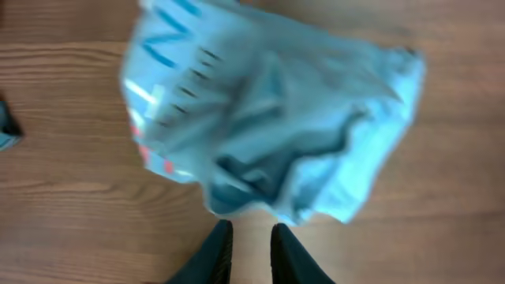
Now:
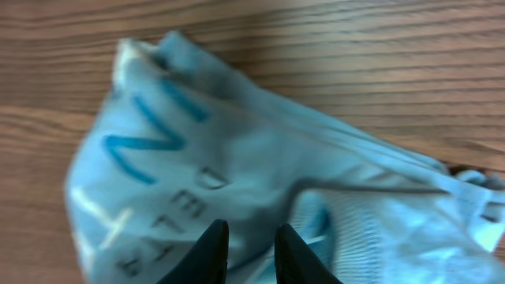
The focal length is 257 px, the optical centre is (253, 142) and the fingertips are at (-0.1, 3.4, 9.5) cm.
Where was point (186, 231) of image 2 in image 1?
[198, 96]
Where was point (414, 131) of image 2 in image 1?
[360, 26]
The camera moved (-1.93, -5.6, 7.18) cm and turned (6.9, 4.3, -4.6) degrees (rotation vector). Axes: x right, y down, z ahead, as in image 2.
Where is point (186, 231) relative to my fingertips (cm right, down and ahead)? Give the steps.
Match in image 1: (198, 96)
Lens distortion: small
Corrected for the turn = (198, 96) rotated by (-6.9, -4.3, 4.6) degrees = (181, 122)
Shift in y = 122 - 231 = -109 px
Pixels from centre = 122 - 142 = -20 px
Depth = (focal length * move down - pixels from centre * move ahead) / shift = (257 * (-5.6) - (-20) * 7.18) / (-109) = (-1439.2 - (-143.6)) / (-109) = -1295.6 / (-109) = 11.9 cm
Right of the camera = (x - centre x) * depth / focal length = (186 - 253) * 11.9 / 257 = -3.1 cm
Down from the camera = (y - centre y) * depth / focal length = (231 - 142) * 11.9 / 257 = 4.1 cm
From the fingertips = (right, down, depth) - fingertips = (-3.1, 4.1, 11.9) - (-0.1, 3.4, 9.5) = (-3.0, 0.7, 2.4) cm
Between the fingers? no
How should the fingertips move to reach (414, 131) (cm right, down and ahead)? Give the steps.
Match in image 1: (360, 26)
Lens distortion: small
Corrected for the turn = (360, 26) rotated by (-6.9, -4.3, 4.6) degrees = (341, 72)
Shift in x = 341 - 414 = -73 px
Pixels from centre = 341 - 253 = 88 px
Depth = (focal length * move right - pixels from centre * move ahead) / shift = (257 * (-1.93) - 88 * 7.18) / (-73) = (-496.01 - 631.84) / (-73) = -1127.85 / (-73) = 15.4 cm
Right of the camera = (x - centre x) * depth / focal length = (414 - 253) * 15.4 / 257 = 9.6 cm
Down from the camera = (y - centre y) * depth / focal length = (131 - 142) * 15.4 / 257 = -0.7 cm
From the fingertips = (right, down, depth) - fingertips = (9.6, -0.7, 15.4) - (-0.1, 3.4, 9.5) = (9.7, -4.1, 5.9) cm
Between the fingers? no
